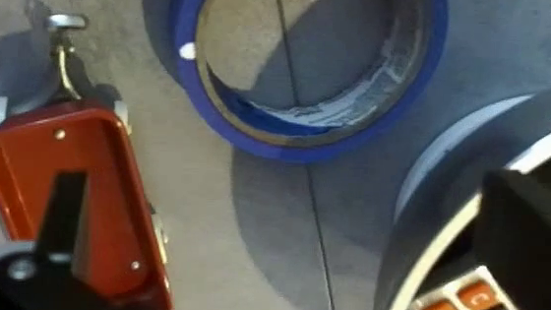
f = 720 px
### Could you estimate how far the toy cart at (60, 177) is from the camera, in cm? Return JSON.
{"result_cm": 14.6}

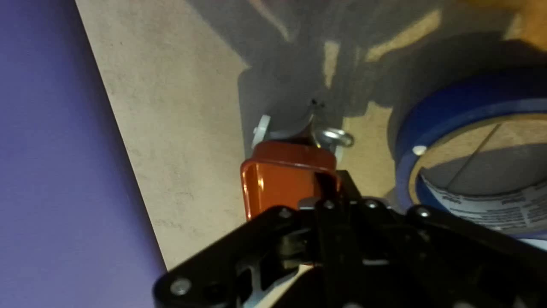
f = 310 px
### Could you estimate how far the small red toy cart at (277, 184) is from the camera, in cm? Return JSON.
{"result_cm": 17.0}

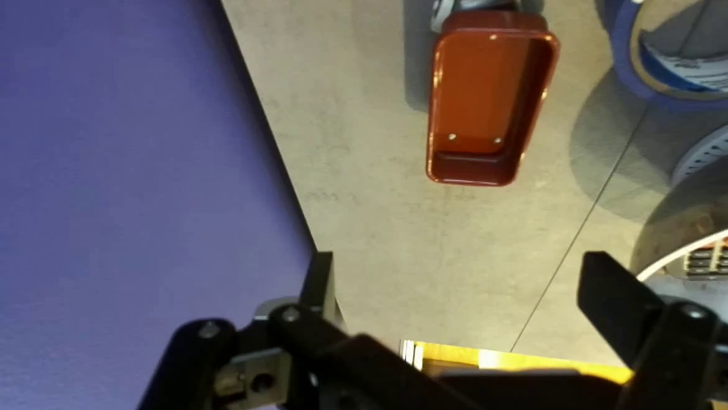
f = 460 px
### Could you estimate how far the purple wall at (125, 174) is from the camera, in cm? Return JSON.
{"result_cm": 22.7}

